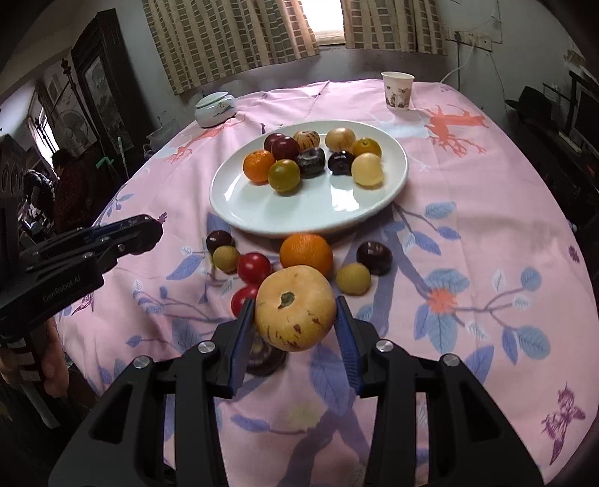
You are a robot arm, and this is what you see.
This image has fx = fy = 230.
From what you can see, is the speckled tan fruit at [296, 308] too wide to fit between fingers opened to 9.9 centimetres? Return a boolean. -> false
Seen from the camera, does the speckled tan fruit at [296, 308] appear farther or closer than the dark wrinkled fruit at [375, 256]? -> closer
Does the dark wrinkled fruit at [375, 256] span less than 4 centimetres in width? Return a boolean. -> true
quick depth q: does the speckled tan fruit at [296, 308] need to go farther from the cam or closer to the cam to get to the orange at [300, 249]? -> farther
